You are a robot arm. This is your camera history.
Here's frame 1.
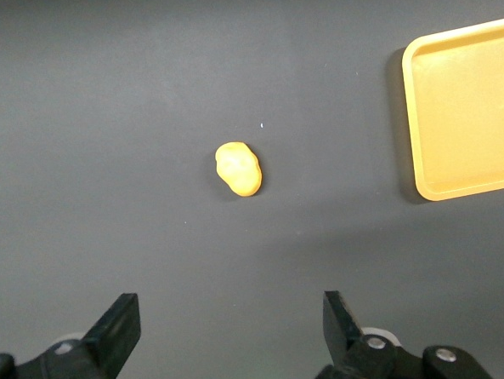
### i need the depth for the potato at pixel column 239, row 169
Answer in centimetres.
51.8

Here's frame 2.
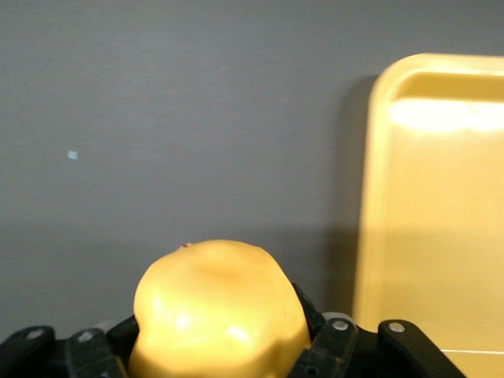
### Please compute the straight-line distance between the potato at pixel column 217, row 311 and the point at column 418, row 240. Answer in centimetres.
22.2

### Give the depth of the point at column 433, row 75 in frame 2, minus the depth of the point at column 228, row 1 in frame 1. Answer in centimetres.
-29.8

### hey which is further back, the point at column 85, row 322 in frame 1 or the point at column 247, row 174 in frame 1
point at column 85, row 322 in frame 1

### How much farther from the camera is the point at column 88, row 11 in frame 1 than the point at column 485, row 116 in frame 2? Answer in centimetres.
27.9

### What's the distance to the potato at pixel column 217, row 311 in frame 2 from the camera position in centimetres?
10.4

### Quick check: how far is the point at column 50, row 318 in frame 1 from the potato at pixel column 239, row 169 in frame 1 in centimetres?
48.9

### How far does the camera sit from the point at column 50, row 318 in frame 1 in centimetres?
64.2

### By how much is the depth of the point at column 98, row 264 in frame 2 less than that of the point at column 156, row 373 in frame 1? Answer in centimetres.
39.6

